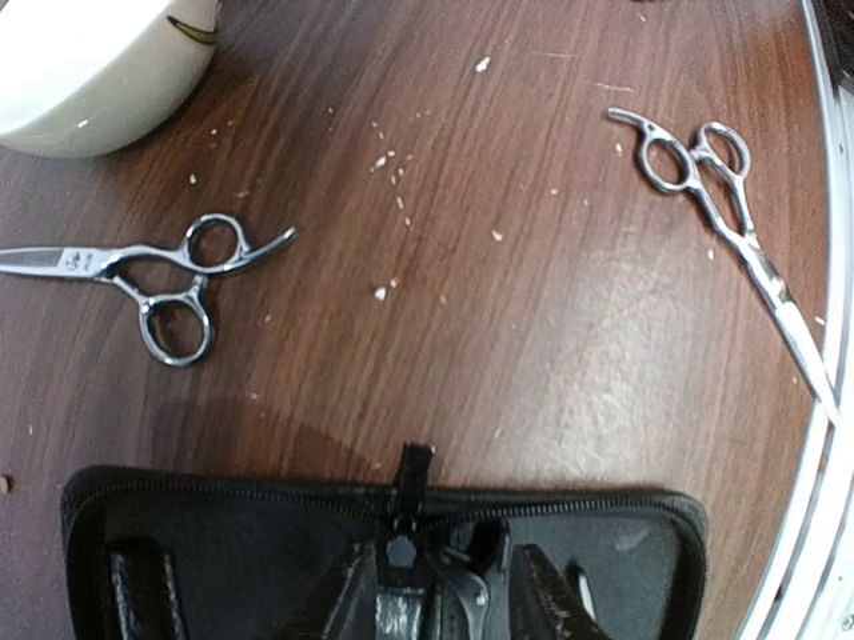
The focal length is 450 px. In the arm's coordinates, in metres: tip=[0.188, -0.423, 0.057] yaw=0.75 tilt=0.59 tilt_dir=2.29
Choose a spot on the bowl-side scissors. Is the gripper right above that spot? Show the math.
Bowl-side scissors: pixel (83, 262)
Spot straight below the gripper: (440, 527)
Offset right in the image ≈ -0.143 m
Offset up in the image ≈ 0.087 m
Image right, in the arm's axes = (cos(yaw), sin(yaw)) = (cos(0.75), sin(0.75)) = (0.732, 0.682)
Image up, in the arm's axes = (-sin(yaw), cos(yaw)) = (-0.682, 0.732)
Move = offset right × image right + offset up × image up = -0.143 × (0.732, 0.682) + 0.087 × (-0.682, 0.732) = (-0.164, -0.034) m
Target = tip + move = (0.188, -0.423) + (-0.164, -0.034) = (0.024, -0.457) m
Distance to move = √((-0.164)² + (-0.034)²) = 0.167 m
Lined up (within 0.02 m)? 0.167 ≥ 0.02, so no
